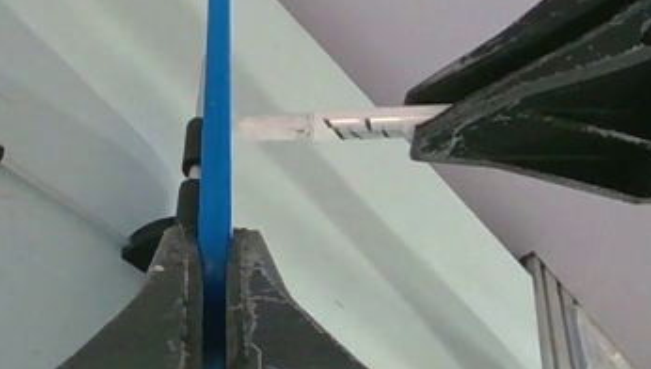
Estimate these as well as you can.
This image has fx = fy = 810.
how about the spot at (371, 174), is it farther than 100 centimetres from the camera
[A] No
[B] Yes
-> A
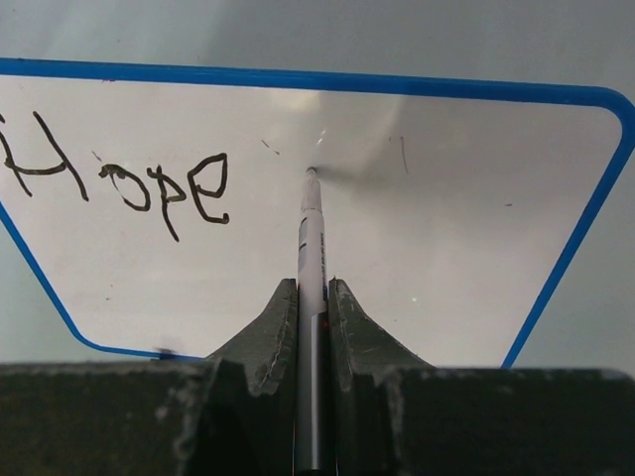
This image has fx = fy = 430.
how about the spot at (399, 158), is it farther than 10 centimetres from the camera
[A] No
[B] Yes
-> B
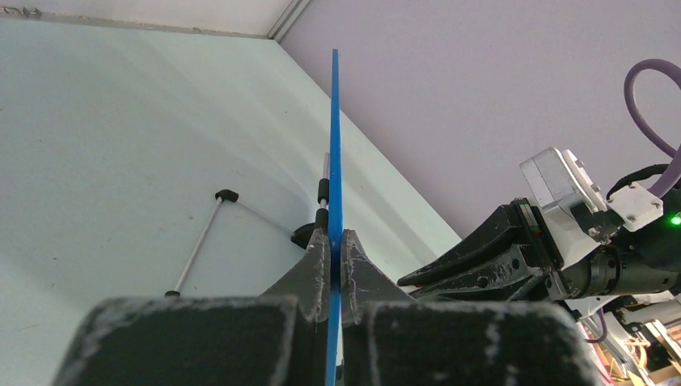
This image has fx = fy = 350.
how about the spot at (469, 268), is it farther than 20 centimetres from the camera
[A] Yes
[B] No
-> A
